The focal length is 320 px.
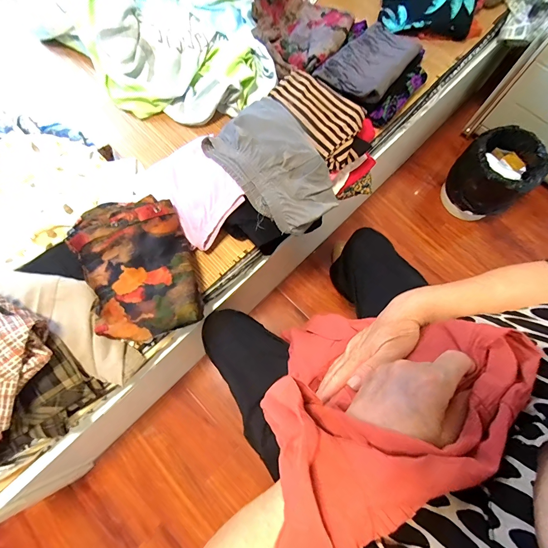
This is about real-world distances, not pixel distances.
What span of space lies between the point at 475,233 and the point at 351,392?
115.8 centimetres

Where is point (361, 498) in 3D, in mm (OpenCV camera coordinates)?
(55, 141, 200)

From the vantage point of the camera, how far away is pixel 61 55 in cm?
91.7

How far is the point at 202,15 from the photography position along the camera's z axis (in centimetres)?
87.6

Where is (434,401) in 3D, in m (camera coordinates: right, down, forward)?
(0.112, 0.089, 0.224)

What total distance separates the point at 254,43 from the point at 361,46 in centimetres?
27.7

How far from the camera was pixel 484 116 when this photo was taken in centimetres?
124.1

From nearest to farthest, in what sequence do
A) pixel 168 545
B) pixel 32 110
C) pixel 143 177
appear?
pixel 143 177 → pixel 32 110 → pixel 168 545

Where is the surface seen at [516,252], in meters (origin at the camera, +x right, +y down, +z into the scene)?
(0.949, -0.083, 1.253)

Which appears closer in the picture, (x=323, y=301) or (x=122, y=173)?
(x=122, y=173)

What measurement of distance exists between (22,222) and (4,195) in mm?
99

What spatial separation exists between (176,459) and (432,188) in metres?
1.321

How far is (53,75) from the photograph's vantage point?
0.887 meters

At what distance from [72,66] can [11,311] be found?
0.739 meters

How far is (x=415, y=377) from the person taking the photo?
236 millimetres

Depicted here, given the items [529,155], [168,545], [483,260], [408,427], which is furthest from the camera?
[483,260]

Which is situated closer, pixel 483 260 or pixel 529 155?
pixel 529 155

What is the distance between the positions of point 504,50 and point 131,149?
1205mm

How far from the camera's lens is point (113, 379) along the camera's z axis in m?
0.626

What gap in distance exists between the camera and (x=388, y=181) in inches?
50.73

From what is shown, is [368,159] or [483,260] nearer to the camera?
[368,159]

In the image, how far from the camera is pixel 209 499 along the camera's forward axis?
94.6 cm

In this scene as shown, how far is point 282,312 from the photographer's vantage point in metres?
1.107
